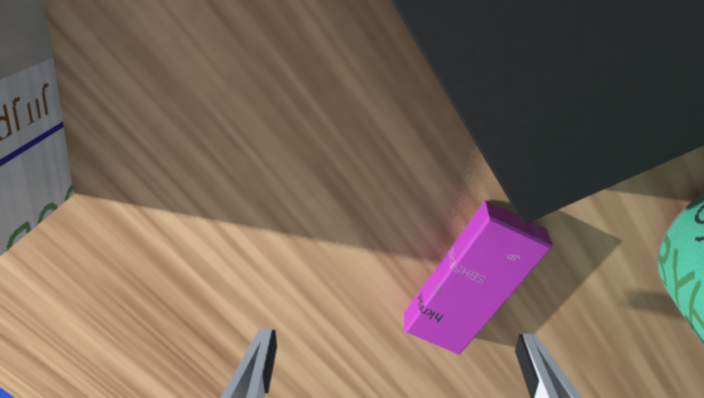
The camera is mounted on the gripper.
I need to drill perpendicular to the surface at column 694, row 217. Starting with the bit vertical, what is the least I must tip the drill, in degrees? 90
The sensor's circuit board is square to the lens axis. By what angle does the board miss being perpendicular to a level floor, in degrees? 59
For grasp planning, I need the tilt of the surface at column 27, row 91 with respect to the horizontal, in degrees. 90
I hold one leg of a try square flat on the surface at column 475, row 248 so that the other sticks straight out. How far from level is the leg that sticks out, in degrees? 89
